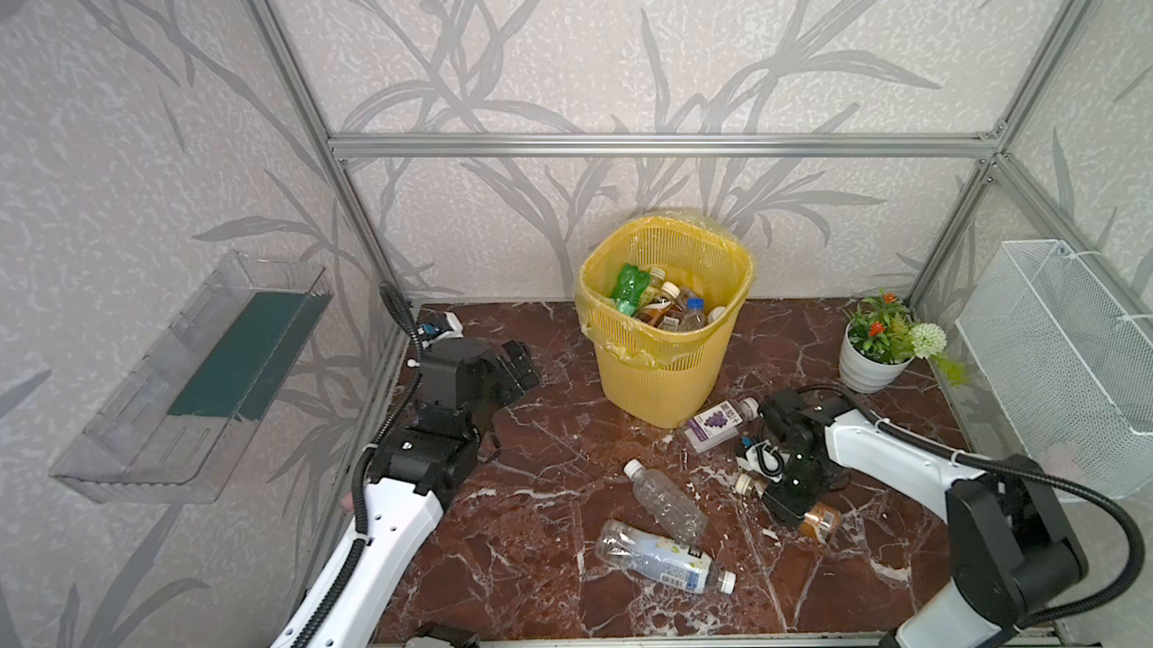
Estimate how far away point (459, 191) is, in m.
1.053
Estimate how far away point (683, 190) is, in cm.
105.9
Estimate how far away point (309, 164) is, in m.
0.935
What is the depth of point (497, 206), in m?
1.077
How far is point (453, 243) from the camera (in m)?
1.148
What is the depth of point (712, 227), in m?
0.921
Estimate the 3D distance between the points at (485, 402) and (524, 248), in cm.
60.3
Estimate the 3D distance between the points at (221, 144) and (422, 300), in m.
0.548
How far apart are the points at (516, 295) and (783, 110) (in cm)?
69.2
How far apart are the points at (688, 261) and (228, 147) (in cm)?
71.3
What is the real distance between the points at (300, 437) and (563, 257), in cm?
60.4
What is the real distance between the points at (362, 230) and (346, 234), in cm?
3.0
